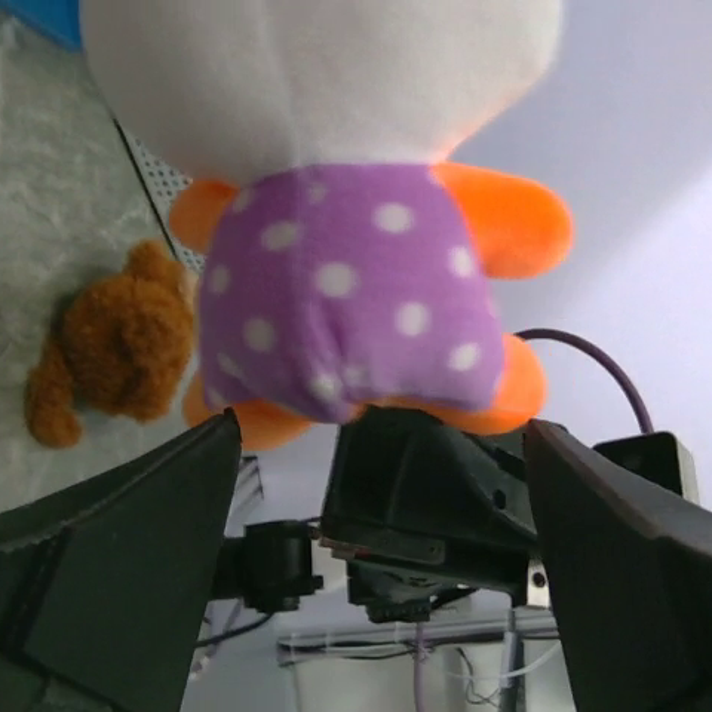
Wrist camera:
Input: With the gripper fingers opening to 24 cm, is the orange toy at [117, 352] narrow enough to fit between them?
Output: Yep.
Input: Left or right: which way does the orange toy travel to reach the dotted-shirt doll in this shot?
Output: right
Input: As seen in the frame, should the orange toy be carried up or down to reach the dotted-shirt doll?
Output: up
